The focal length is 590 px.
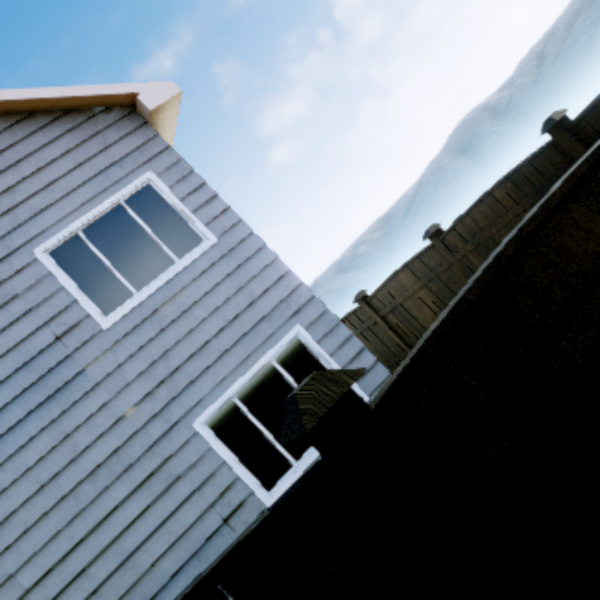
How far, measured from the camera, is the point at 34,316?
7.06 m

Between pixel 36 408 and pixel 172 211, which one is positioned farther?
pixel 172 211

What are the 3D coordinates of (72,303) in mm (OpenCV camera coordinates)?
(-2876, 47, 7269)

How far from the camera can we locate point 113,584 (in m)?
6.32

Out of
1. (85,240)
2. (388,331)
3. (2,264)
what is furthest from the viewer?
(388,331)

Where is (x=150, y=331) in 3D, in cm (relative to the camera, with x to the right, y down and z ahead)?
(-192, 40, 743)

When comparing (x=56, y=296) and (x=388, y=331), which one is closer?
(x=56, y=296)

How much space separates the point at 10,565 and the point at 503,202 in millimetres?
8029

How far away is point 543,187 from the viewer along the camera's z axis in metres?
8.40

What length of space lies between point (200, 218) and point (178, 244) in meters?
0.50

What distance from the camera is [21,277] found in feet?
23.5

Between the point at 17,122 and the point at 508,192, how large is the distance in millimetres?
6999

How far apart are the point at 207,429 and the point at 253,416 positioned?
0.63 m

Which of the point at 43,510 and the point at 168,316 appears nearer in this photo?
the point at 43,510

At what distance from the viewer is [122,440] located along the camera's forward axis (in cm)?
687

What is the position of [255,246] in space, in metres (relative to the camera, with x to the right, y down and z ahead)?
(-0.64, -0.75, 8.32)

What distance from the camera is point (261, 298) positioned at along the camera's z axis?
8.08 m

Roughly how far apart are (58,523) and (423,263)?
24.8 ft

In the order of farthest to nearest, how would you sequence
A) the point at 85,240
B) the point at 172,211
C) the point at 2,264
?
the point at 172,211, the point at 85,240, the point at 2,264

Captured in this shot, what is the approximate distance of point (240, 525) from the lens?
695 centimetres

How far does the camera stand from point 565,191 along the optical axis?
290 cm

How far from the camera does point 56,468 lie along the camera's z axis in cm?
654

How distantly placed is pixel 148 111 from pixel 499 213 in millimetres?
5390
